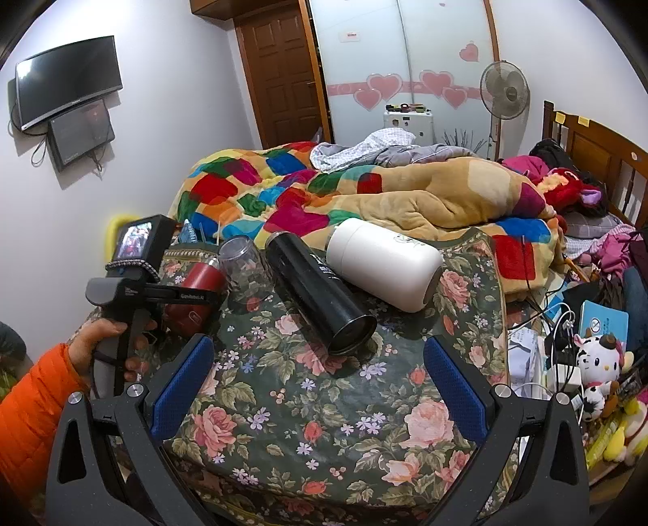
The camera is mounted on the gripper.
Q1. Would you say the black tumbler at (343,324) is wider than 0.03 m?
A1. Yes.

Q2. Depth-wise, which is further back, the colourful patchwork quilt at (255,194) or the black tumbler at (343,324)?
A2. The colourful patchwork quilt.

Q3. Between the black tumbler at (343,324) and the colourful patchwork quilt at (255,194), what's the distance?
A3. 29.7 in.

